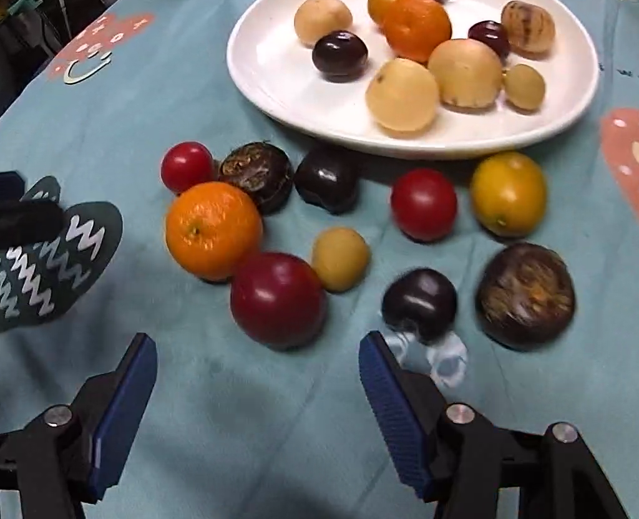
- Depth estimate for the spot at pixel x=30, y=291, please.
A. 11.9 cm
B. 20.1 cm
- B
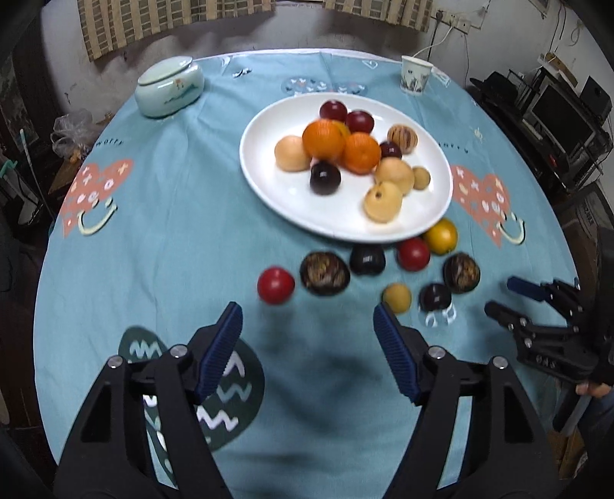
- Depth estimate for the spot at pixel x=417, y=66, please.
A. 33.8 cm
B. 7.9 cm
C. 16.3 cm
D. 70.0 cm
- A
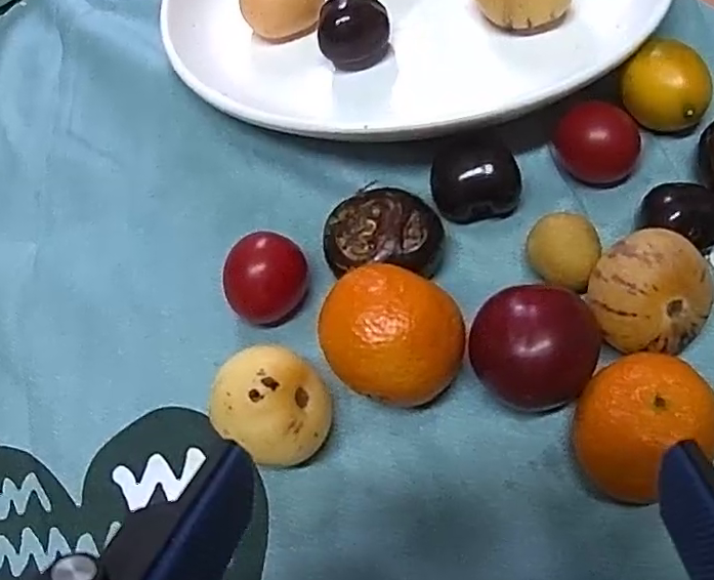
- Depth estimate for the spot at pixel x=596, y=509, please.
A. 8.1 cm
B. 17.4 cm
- B
